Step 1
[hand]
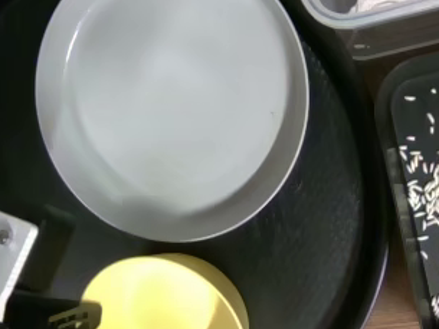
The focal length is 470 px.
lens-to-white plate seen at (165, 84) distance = 0.319 m
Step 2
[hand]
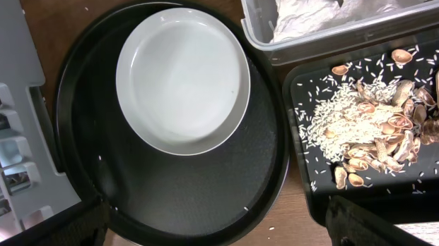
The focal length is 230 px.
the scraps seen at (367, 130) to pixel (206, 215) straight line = 0.242 m
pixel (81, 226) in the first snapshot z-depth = 0.358 m
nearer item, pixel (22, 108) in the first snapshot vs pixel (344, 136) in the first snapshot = pixel (344, 136) in the first snapshot
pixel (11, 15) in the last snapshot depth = 0.355 m
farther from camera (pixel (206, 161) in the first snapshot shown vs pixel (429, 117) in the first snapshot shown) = pixel (206, 161) in the first snapshot shown
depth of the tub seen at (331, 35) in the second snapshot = 0.249 m
